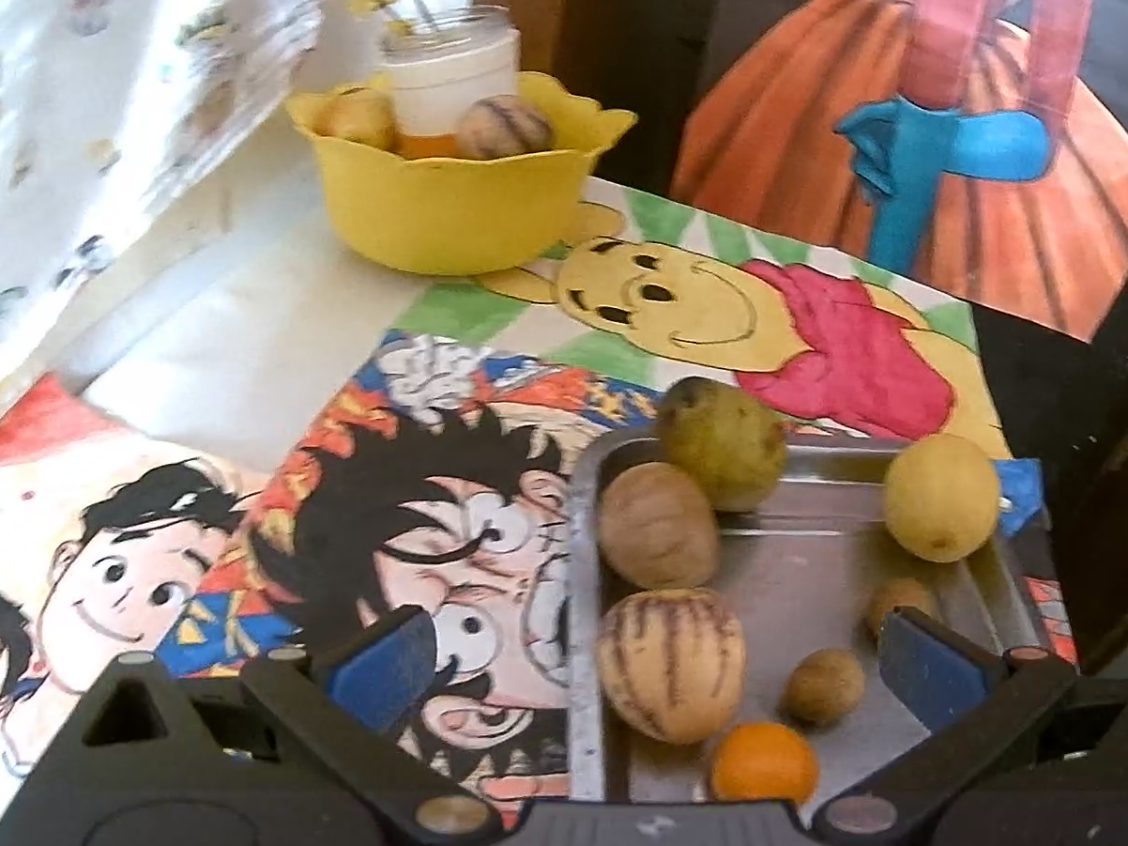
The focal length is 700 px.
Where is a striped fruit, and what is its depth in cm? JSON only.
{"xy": [669, 653], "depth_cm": 20.2}
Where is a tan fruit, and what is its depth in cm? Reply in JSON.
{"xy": [659, 535], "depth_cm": 24.8}
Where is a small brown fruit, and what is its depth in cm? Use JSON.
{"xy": [826, 687], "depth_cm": 23.0}
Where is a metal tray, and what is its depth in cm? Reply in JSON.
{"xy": [800, 569], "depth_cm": 29.4}
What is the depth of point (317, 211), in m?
0.441
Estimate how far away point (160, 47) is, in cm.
22.8
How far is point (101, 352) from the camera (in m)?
0.285
